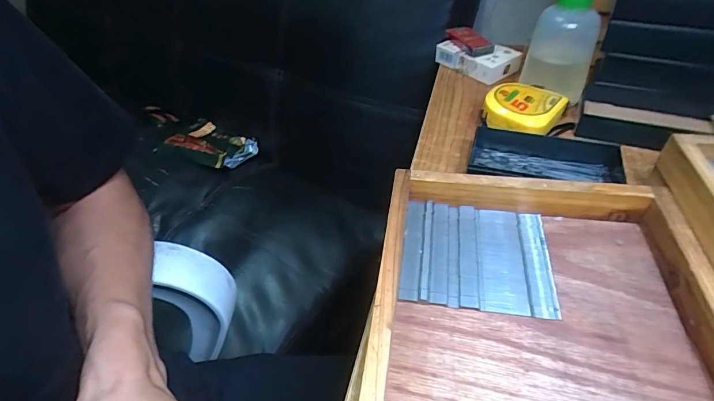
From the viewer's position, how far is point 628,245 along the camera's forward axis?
0.298m

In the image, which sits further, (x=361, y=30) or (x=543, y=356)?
(x=361, y=30)

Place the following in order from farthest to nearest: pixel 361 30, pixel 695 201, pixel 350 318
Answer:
1. pixel 361 30
2. pixel 350 318
3. pixel 695 201

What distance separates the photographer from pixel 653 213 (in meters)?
0.294

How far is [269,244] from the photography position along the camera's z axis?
2.575 ft

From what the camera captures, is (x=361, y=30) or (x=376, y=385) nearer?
(x=376, y=385)

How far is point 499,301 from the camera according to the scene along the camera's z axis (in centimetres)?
26.7

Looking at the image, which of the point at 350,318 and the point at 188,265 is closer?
the point at 188,265

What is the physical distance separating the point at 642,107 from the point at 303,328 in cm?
55.9

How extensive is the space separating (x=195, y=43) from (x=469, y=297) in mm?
1142

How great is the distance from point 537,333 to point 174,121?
1.175 metres

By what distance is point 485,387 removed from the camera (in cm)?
23.0

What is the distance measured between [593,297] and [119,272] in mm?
338

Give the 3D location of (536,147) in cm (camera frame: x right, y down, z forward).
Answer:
(16.5, -4.9, 37.3)

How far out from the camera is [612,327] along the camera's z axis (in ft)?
0.829

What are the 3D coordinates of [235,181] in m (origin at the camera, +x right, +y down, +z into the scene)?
(-0.275, -0.042, 0.917)

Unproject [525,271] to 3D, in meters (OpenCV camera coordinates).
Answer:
(0.117, 0.049, 0.281)

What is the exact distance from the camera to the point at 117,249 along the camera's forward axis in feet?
1.064

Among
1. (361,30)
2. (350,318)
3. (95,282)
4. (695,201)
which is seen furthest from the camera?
(361,30)

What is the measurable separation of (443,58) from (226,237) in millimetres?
539

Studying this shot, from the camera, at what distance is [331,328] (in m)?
0.674

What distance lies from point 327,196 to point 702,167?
27.32 inches

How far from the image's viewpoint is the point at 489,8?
2.346ft
